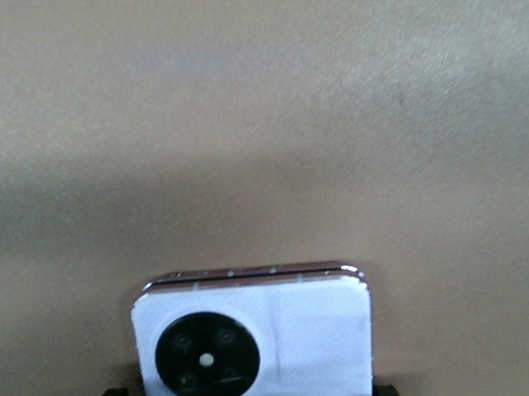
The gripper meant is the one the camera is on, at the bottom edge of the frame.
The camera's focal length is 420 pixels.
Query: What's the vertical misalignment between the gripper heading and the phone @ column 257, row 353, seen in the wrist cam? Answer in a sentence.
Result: Move 31 millimeters up.
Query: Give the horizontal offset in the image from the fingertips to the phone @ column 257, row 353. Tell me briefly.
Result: Around 4 millimeters to the right.
